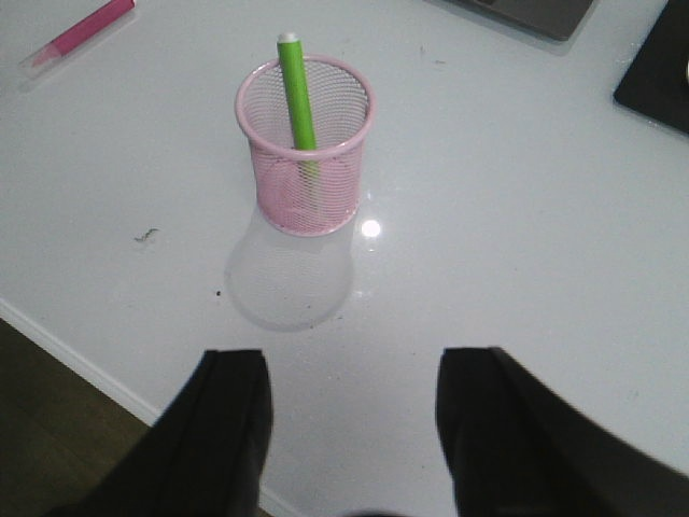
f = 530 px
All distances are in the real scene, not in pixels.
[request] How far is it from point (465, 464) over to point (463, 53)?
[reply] about 48.7cm
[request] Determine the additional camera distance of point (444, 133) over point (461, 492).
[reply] about 36.5cm
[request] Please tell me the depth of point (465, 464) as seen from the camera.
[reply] about 9.1cm
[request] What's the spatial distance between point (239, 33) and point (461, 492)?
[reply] about 50.6cm
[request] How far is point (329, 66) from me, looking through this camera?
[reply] about 36.0cm
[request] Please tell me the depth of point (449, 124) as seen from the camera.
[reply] about 46.6cm
